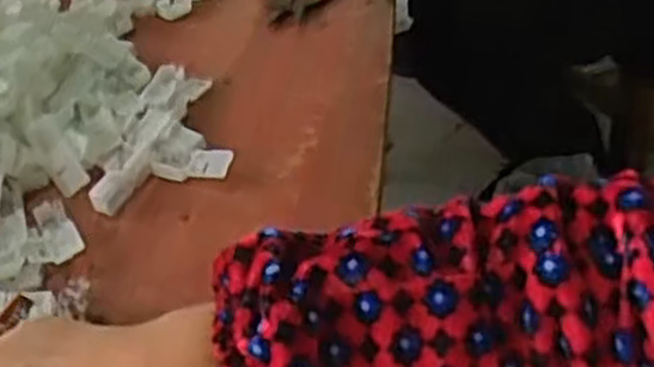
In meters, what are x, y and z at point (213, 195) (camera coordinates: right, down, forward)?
(-0.070, 0.007, 0.571)

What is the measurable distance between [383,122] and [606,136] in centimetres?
76.3

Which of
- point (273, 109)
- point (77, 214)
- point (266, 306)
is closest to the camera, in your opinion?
point (266, 306)

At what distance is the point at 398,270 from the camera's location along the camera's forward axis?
347 millimetres

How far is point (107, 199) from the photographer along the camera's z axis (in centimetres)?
56.8

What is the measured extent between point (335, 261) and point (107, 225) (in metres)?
0.26

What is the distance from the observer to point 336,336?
346 mm

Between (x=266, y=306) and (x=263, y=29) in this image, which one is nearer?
(x=266, y=306)

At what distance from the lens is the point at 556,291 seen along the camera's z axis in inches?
13.37

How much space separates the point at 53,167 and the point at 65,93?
7.1 centimetres

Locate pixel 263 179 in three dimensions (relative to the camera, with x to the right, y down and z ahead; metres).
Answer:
(-0.040, -0.003, 0.580)

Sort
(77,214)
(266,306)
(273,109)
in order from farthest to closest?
1. (273,109)
2. (77,214)
3. (266,306)

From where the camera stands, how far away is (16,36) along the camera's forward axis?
2.093ft

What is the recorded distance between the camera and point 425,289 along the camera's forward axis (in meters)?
0.34

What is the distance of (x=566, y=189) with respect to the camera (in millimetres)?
366

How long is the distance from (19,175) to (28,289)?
98mm

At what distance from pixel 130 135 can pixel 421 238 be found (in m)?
0.31

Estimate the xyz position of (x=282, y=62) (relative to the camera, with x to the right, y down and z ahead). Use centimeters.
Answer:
(-3.2, -8.8, 66.6)

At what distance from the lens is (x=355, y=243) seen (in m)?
0.35

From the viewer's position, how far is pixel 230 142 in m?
0.60

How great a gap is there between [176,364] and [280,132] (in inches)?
11.16

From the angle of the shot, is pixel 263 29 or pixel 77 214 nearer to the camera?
pixel 77 214

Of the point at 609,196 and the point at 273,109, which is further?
the point at 273,109
